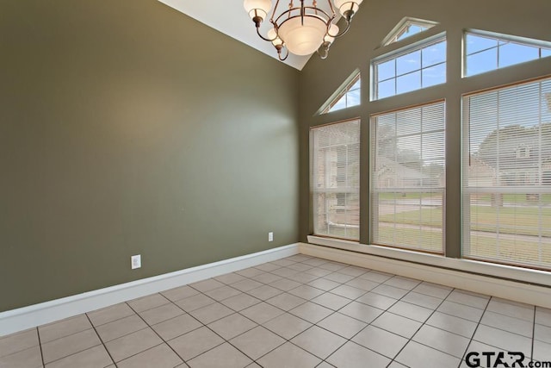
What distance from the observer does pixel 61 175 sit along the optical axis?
86.4 inches

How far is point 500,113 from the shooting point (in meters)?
2.56

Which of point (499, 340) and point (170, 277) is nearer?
point (499, 340)

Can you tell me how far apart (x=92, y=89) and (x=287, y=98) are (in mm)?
2617

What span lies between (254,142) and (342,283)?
2117 mm

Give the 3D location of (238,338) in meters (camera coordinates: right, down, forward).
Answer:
(-0.27, 1.13, 1.91)

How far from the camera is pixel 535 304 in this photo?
2.37m

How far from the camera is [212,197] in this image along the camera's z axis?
3178 millimetres

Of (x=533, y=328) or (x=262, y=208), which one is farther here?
(x=262, y=208)

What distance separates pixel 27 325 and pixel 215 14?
11.5 ft

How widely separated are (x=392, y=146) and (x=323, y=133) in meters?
1.10

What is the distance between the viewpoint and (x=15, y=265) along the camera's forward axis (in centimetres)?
201

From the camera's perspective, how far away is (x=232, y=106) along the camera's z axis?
3.38 m

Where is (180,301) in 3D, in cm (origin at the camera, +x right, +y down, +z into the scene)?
(-92, 114, 253)

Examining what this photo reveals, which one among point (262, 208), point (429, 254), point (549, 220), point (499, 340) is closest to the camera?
point (499, 340)

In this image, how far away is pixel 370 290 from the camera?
2.77 meters

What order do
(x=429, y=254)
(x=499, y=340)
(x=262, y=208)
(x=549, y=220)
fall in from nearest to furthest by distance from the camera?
1. (x=499, y=340)
2. (x=549, y=220)
3. (x=429, y=254)
4. (x=262, y=208)

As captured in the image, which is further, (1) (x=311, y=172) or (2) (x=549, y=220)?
(1) (x=311, y=172)

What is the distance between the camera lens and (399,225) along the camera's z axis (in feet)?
10.7

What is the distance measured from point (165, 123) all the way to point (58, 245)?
4.78 feet

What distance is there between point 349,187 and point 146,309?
2.82m

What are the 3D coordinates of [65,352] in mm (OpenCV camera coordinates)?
(-1420, 1137, 1761)

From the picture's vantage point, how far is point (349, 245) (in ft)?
12.0
